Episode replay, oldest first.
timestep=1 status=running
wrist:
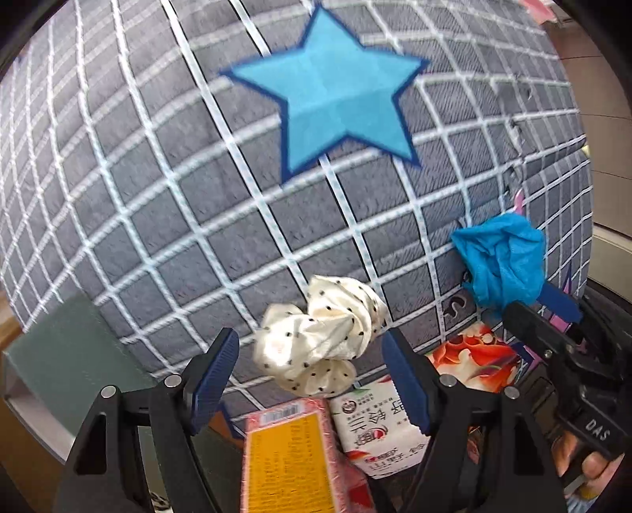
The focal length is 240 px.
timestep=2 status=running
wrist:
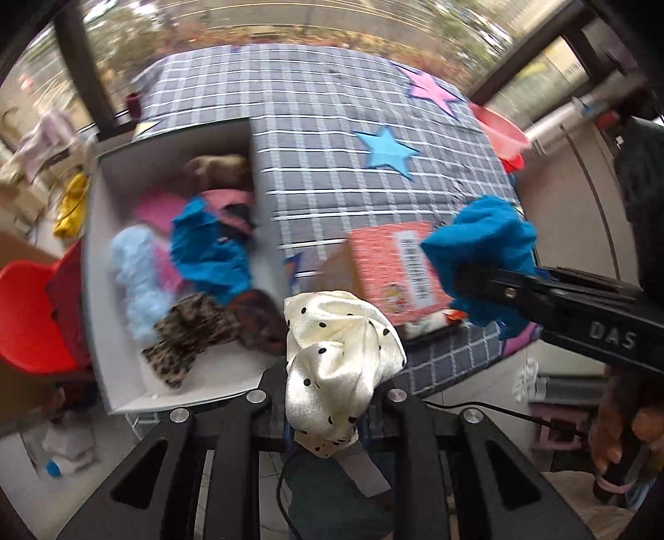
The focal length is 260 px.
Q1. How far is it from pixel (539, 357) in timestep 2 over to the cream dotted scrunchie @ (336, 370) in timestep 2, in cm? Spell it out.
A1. One hundred eighty centimetres

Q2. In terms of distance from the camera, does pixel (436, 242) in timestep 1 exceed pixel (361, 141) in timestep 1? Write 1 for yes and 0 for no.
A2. 1

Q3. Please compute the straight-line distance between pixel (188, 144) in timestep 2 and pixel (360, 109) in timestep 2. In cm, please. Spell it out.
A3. Thirty centimetres

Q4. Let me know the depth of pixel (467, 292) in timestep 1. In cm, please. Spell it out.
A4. Eighteen centimetres

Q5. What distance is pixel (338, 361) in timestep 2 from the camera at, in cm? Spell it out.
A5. Seven centimetres

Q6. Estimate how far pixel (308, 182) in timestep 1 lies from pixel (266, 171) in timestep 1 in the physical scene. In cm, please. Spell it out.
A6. Three centimetres

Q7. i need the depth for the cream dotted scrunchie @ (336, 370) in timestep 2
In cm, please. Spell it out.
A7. Seven centimetres

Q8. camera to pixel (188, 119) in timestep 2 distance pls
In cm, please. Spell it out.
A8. Thirty centimetres

